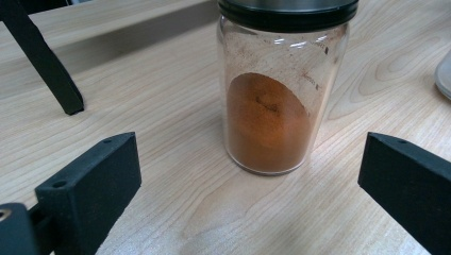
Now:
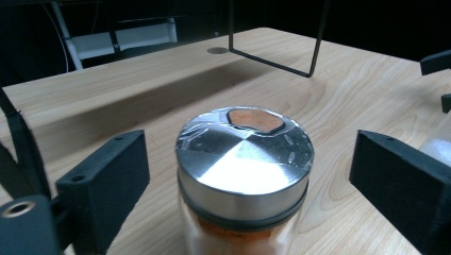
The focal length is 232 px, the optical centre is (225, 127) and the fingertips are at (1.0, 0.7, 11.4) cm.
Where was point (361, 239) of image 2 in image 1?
[392, 123]
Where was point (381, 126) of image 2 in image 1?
[414, 36]
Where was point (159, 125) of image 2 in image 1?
[178, 42]
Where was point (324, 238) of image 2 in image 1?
[355, 123]
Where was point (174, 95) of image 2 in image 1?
[191, 17]
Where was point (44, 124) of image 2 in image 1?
[63, 45]
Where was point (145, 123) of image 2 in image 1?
[163, 41]
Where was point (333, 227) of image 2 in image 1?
[363, 115]
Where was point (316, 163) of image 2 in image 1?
[343, 67]
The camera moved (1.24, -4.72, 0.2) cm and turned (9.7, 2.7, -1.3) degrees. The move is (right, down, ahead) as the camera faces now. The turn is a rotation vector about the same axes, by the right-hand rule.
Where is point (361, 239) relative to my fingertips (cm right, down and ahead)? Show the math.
In image 1: (392, 123)
Lens distortion: small
With the camera's turn undone = (392, 123) rotated by (-9.7, -2.7, 1.3) degrees = (377, 166)
Disparity in y = 166 - 239 = -73 px
Pixels from centre = 166 - 127 = 39 px
Depth = (focal length · move down - pixels from centre · move ahead) / disparity = (232 · (-4.72) - 39 · 0.2) / (-73) = (-1095.04 - 7.8) / (-73) = -1102.84 / (-73) = 15.1 cm
Right of the camera = (x - centre x) · depth / focal length = (361 - 225) · 15.1 / 232 = 8.9 cm
Down from the camera = (y - centre y) · depth / focal length = (239 - 127) · 15.1 / 232 = 7.3 cm
Offset = (right, down, depth) - fingertips = (8.9, 7.3, 15.1) - (1.0, 0.7, 11.4) = (7.9, 6.6, 3.7) cm
Would closing now pinch that exact spot? no
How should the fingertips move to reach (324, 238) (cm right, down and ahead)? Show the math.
In image 1: (355, 123)
Lens distortion: small
With the camera's turn undone = (355, 123) rotated by (-9.7, -2.7, 1.3) degrees = (342, 165)
Disparity in y = 165 - 238 = -73 px
Pixels from centre = 165 - 127 = 38 px
Depth = (focal length · move down - pixels from centre · move ahead) / disparity = (232 · (-4.72) - 38 · 0.2) / (-73) = (-1095.04 - 7.6) / (-73) = -1102.64 / (-73) = 15.1 cm
Right of the camera = (x - centre x) · depth / focal length = (324 - 225) · 15.1 / 232 = 6.4 cm
Down from the camera = (y - centre y) · depth / focal length = (238 - 127) · 15.1 / 232 = 7.2 cm
Offset = (right, down, depth) - fingertips = (6.4, 7.2, 15.1) - (1.0, 0.7, 11.4) = (5.4, 6.5, 3.7) cm
Would closing now pinch that exact spot? no
